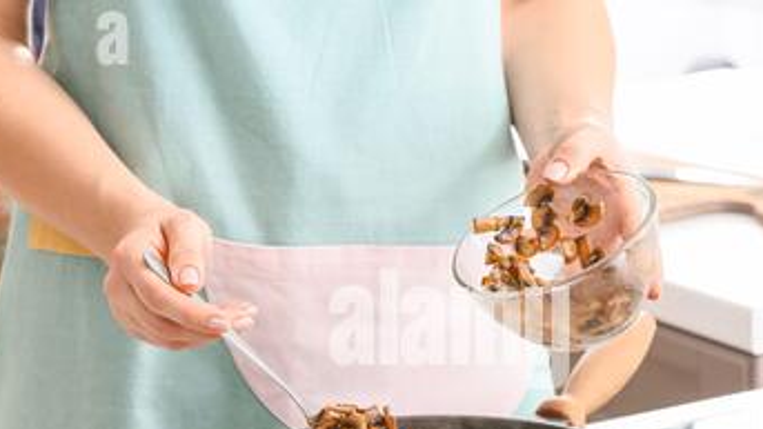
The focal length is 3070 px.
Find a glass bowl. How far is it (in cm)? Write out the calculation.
Pixel: (568, 287)
Edge pixels: (494, 316), (657, 223)
Apparent span = sqrt((657 - 494)**2 + (316 - 223)**2) = 188 px
Physical span ~ 11.9 cm
Depth = focal length * physical span / apparent span = 3070 * 11.9 / 188 = 194.3 cm
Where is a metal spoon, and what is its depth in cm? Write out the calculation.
Pixel: (232, 338)
Edge pixels: (145, 252), (312, 416)
Apparent span = sqrt((312 - 145)**2 + (416 - 252)**2) = 234 px
Physical span ~ 14.7 cm
Depth = focal length * physical span / apparent span = 3070 * 14.7 / 234 = 192.9 cm
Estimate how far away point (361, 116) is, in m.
2.212
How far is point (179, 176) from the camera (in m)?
2.192
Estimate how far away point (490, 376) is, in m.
2.270
